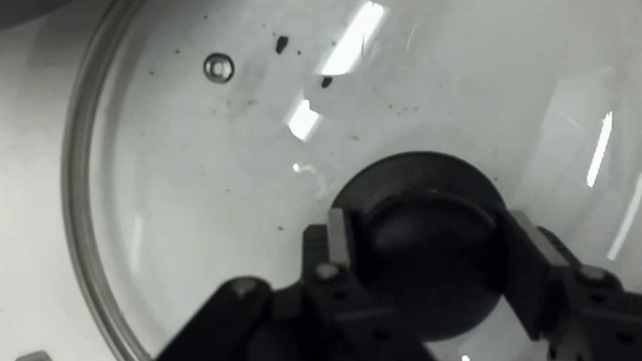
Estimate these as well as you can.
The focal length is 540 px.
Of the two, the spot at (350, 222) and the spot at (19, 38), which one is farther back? spot at (19, 38)
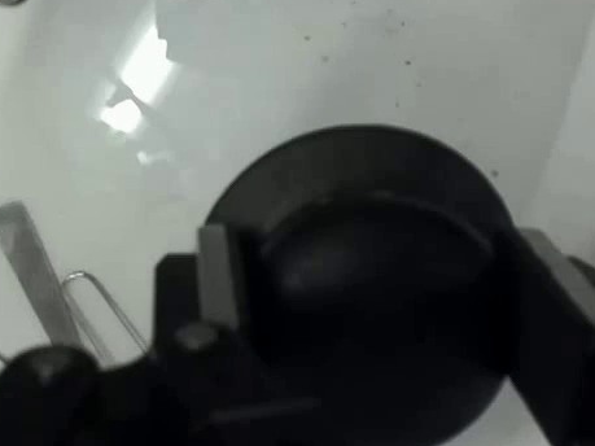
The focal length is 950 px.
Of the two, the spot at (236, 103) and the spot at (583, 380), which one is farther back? spot at (236, 103)
